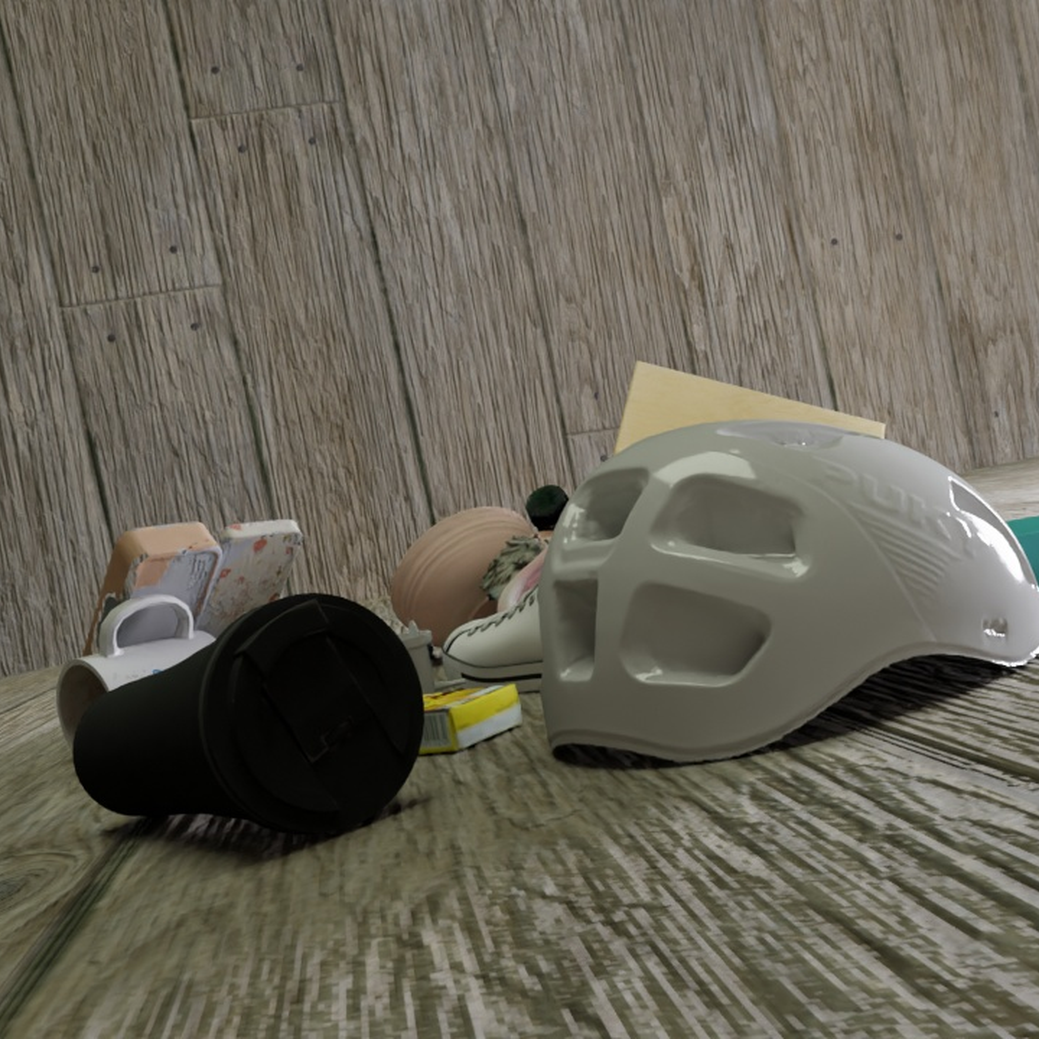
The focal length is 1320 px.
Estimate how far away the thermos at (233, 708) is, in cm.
65.2
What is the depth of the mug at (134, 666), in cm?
97.7
